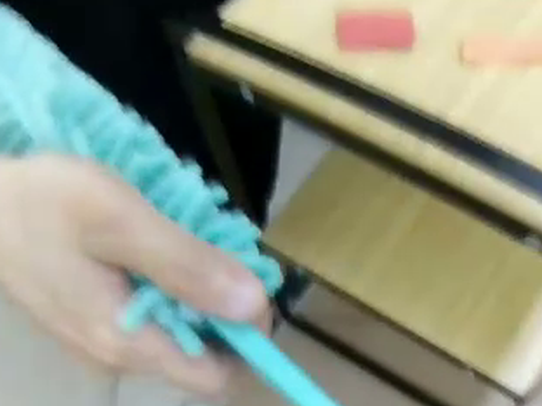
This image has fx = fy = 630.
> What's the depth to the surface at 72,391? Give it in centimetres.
About 143 centimetres
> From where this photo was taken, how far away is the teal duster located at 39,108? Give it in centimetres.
About 24 centimetres
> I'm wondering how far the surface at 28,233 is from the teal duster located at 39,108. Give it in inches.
About 2 inches
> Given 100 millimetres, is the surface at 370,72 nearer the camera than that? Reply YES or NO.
NO
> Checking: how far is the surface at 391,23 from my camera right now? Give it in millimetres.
About 252 millimetres
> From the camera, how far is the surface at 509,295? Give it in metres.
About 0.37 metres
